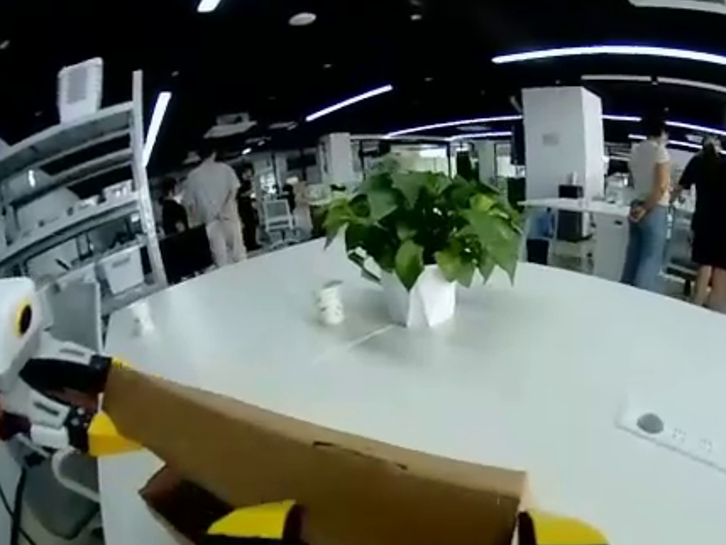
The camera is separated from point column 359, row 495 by 4.0 in.
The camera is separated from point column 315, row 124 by 255.5 in.
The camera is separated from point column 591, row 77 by 152.8 in.
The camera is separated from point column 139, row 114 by 65.7 in.
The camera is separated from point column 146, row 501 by 9.0 in.
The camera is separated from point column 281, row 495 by 4.5 in.
